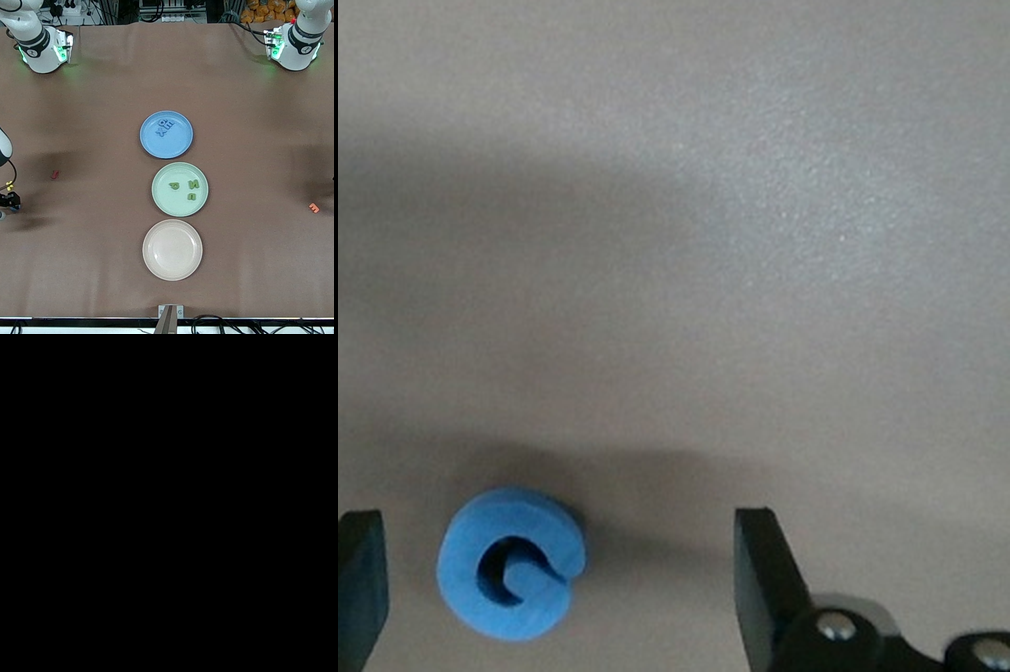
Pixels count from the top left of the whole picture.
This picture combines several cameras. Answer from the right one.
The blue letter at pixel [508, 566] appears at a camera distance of 18 centimeters.
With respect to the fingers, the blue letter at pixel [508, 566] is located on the left.
